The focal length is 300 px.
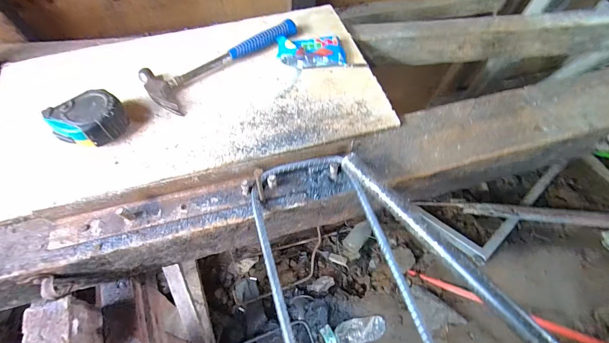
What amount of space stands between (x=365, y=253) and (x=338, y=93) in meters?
0.881

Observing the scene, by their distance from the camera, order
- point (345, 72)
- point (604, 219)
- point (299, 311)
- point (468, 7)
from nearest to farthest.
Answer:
1. point (345, 72)
2. point (468, 7)
3. point (299, 311)
4. point (604, 219)

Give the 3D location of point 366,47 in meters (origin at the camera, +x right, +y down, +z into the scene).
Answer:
(0.116, -0.232, 0.569)

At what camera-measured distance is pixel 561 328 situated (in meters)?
0.983

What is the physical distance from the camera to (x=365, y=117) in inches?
17.70

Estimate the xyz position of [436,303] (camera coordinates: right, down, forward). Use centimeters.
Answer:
(46.2, 46.2, 106.4)

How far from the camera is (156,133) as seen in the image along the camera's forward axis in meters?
0.427

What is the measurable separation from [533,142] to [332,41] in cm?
34.5

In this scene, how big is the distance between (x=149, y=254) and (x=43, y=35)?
53.2 centimetres

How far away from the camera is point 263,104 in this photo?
0.454m

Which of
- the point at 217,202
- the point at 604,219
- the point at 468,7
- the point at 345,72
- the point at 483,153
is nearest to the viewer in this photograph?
the point at 217,202

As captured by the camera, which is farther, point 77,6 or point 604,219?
point 604,219

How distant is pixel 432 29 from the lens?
57.1 cm

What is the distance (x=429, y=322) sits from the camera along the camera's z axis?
104.2 centimetres

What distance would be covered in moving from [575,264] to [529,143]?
1.113 m

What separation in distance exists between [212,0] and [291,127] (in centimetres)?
45.0

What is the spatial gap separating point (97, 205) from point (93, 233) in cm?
3.4

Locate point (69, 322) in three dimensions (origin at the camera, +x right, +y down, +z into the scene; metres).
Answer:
(-0.271, 0.174, 0.350)

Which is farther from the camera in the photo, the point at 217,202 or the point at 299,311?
the point at 299,311

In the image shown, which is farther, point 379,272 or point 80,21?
point 379,272

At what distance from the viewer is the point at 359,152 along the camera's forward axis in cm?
43.1

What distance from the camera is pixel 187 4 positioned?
0.683 meters

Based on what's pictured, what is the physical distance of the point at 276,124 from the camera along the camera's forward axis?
437 millimetres
